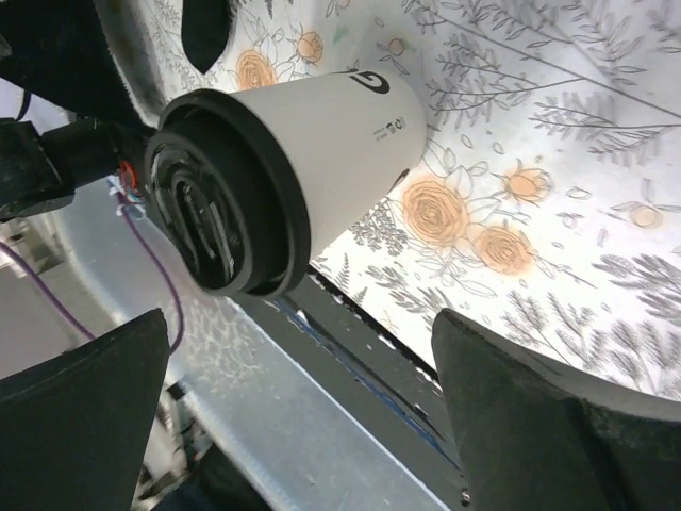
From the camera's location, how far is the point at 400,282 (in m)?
0.305

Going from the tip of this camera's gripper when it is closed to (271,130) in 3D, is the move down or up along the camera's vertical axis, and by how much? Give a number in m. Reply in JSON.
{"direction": "up", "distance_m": 0.064}

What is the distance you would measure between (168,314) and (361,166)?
540 millimetres

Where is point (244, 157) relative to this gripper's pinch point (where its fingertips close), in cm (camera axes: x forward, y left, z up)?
(0.9, 2.0, 5.4)

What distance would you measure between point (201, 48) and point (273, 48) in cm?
5.0

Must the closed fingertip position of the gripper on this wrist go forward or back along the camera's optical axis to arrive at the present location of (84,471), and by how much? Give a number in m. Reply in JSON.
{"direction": "back", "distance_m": 0.061}

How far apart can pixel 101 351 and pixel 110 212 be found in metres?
0.590

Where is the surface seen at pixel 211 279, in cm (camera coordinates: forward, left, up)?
(19.4, 5.6, -1.0)

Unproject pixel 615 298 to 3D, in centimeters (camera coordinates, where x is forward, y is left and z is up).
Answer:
(21.8, -12.4, -2.0)

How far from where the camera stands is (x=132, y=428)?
11.2 centimetres

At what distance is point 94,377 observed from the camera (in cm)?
9.2

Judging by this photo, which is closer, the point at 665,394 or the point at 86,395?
the point at 86,395

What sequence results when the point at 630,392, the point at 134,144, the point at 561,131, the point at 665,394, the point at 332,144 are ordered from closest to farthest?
1. the point at 630,392
2. the point at 332,144
3. the point at 561,131
4. the point at 665,394
5. the point at 134,144

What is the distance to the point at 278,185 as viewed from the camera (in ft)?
0.512

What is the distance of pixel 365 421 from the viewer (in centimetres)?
41.1

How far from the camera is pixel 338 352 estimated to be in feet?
1.285

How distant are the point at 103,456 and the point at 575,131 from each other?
20.2cm

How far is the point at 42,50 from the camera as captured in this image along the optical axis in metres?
0.316

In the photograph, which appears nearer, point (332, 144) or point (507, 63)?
point (332, 144)

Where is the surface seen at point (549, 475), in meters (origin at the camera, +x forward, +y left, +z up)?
(0.081, -0.036, -0.038)

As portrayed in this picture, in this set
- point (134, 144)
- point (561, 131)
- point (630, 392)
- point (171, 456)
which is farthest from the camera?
point (171, 456)

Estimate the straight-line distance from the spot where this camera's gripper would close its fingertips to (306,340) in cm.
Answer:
27.2

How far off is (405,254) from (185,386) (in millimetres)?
614

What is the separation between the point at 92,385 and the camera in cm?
9.1

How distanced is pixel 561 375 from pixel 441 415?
0.878 feet

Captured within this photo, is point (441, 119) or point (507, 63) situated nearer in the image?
point (507, 63)

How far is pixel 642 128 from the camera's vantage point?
181mm
